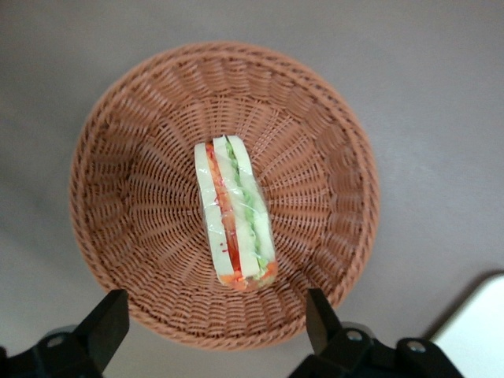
1. I'm curious how wide the round reddish-brown basket is. (in cm) No need to be exact.
29 centimeters, roughly.
2. hey which is further back, the round reddish-brown basket or the sandwich
The round reddish-brown basket, it's more distant.
